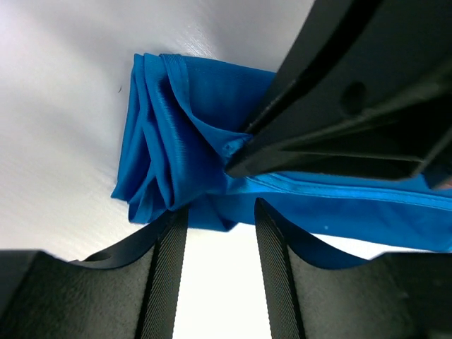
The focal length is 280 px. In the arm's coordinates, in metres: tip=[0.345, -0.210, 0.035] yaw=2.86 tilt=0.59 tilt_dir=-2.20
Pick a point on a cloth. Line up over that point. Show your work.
Cloth: pixel (176, 127)
Where the gripper would land: (215, 195)
Offset right in the image: about -0.021 m
Offset up in the image: about 0.045 m
Image right, in the arm's axes = (cos(yaw), sin(yaw)) = (cos(2.86), sin(2.86)) = (-0.961, 0.278)
Image up, in the arm's axes = (-sin(yaw), cos(yaw)) = (-0.278, -0.961)
Move = offset right * image right + offset up * image up = -0.021 * (-0.961, 0.278) + 0.045 * (-0.278, -0.961) = (0.008, -0.049) m
Goal = tip + move = (0.345, -0.210) + (0.008, -0.049) = (0.353, -0.259) m
Distance to move = sqrt(0.008^2 + (-0.049)^2) = 0.050 m
Already lined up (within 0.02 m)? 0.050 >= 0.02, so no
